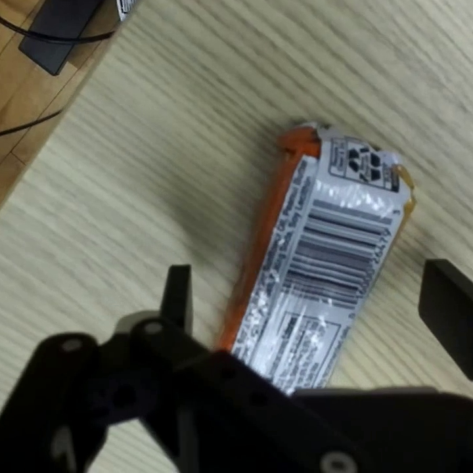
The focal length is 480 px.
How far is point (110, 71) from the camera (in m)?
0.15
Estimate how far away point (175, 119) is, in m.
0.16
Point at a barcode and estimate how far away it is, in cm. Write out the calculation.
Position in the image: (347, 235)
Edge pixels: (322, 301), (355, 209)
Apparent size = sqrt((355 - 322)^2 + (301 - 209)^2) = 98 px
Real size ≈ 3.1 cm
Distance = focal length * real size / apparent size = 480 * 3.1 / 98 = 15.2 cm
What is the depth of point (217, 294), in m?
0.18
